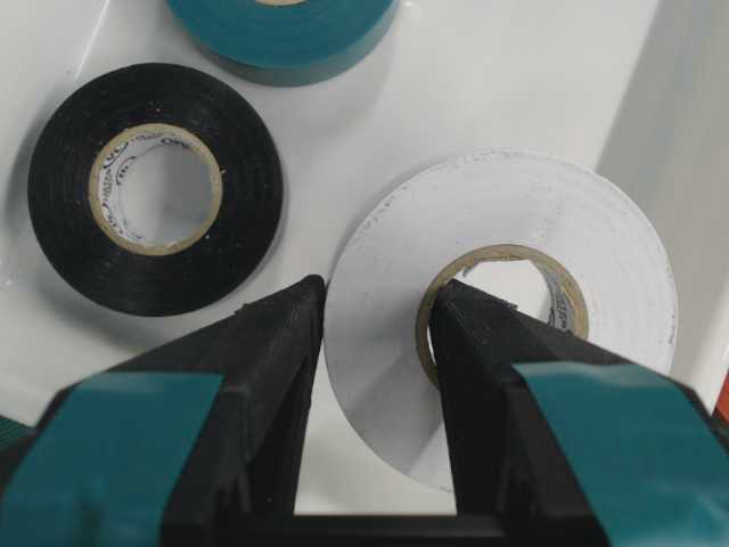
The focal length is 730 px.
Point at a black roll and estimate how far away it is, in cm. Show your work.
Location: (128, 276)
Edges: (29, 189), (281, 189)
Apparent span = 281 - 29 = 252 px
Actual span ≈ 6.9 cm
Depth = focal length × actual span / apparent span = 730 × 6.9 / 252 = 20.0 cm
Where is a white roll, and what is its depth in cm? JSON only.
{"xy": [505, 205], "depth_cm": 12.7}
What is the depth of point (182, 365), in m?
0.091
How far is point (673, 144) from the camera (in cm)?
22.2
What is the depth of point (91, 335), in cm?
21.6
